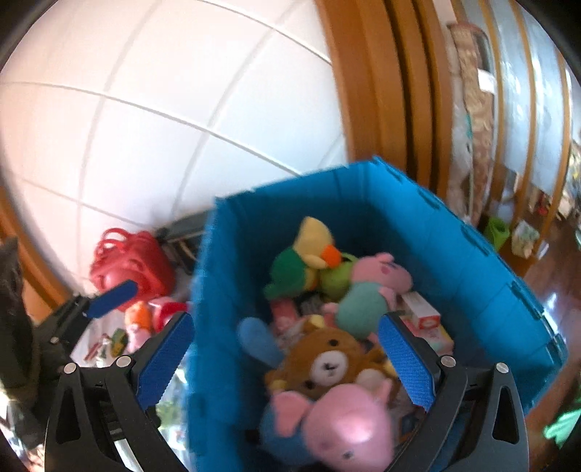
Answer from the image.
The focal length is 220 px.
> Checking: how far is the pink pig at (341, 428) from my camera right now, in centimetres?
~13.8 cm.
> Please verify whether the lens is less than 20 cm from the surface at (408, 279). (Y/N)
N.
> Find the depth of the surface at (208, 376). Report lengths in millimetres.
~193 mm.
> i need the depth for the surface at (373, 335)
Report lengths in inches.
~12.4 in.
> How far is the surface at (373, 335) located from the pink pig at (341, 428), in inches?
~7.8 in.
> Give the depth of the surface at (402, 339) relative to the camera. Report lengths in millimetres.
~82 mm.
